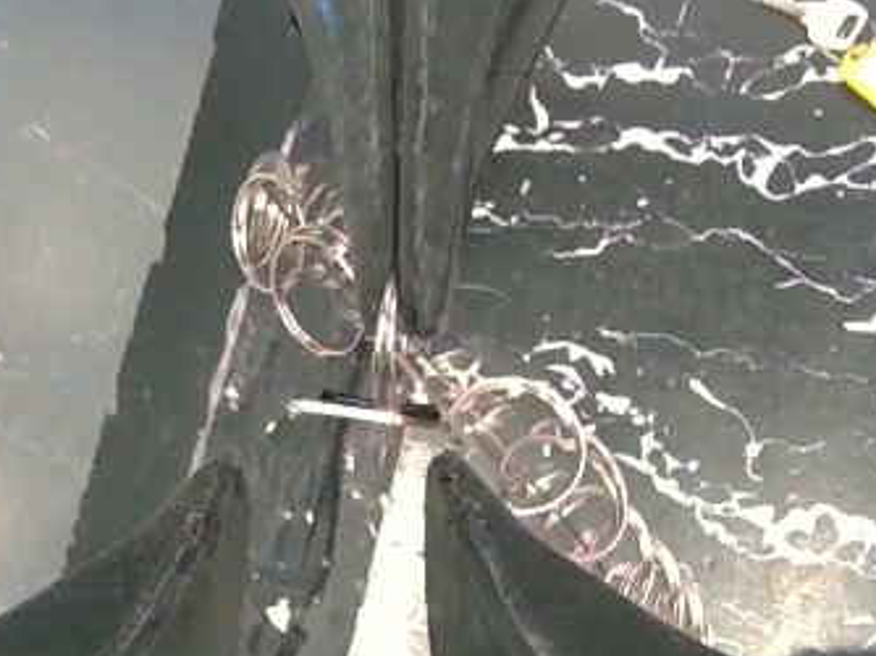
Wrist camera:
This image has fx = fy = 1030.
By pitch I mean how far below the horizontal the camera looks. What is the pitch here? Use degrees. 73
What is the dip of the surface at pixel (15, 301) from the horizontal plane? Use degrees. 0
